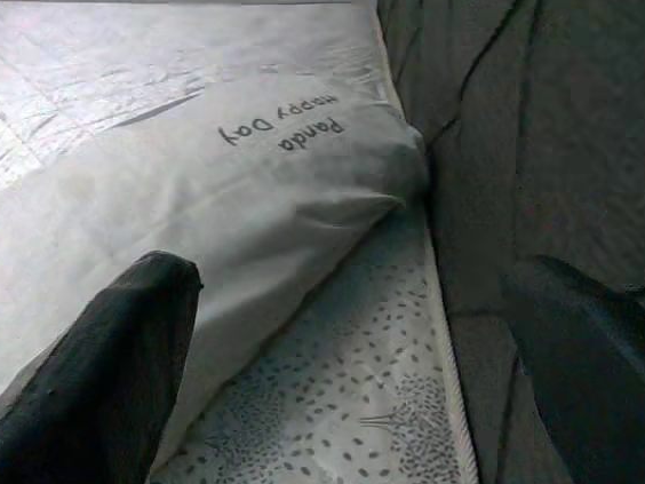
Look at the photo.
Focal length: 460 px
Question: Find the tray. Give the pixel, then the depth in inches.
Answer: Not in frame

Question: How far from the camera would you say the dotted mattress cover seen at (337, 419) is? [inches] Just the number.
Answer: 16

